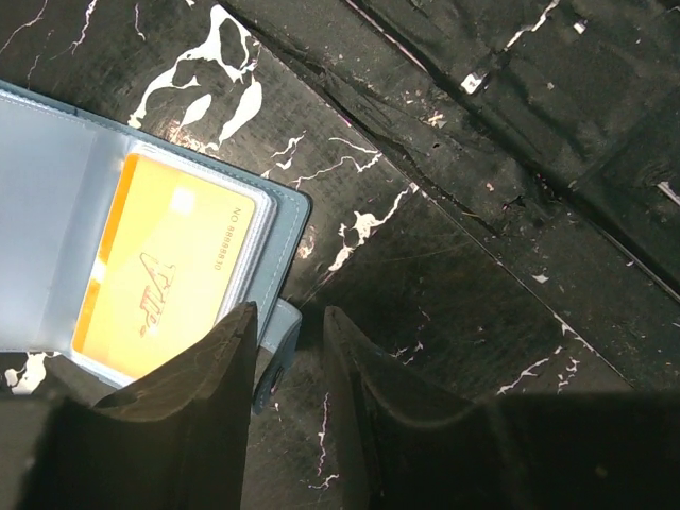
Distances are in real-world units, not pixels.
straight-line distance pixel 14,388 to pixel 153,400 = 18.2cm.
spatial distance pixel 600,296 to pixel 359,388 = 14.3cm.
pixel 600,296/pixel 359,388 closer to camera = Pixel 359,388.
